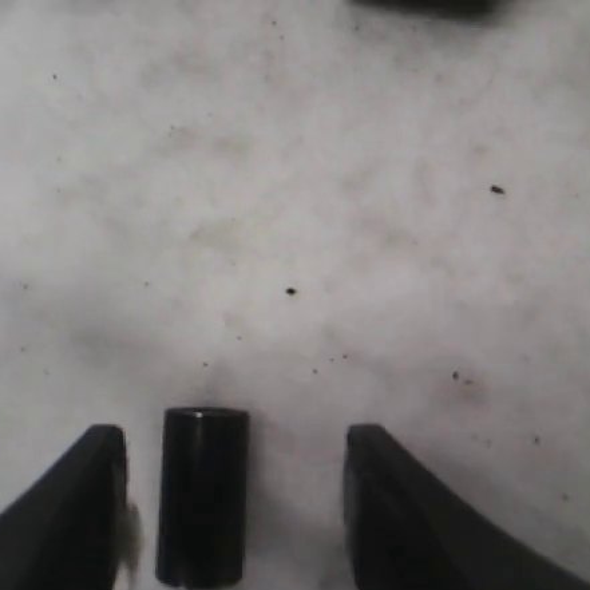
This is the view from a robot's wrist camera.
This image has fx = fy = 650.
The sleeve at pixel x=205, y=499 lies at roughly 12.8 cm from the camera.
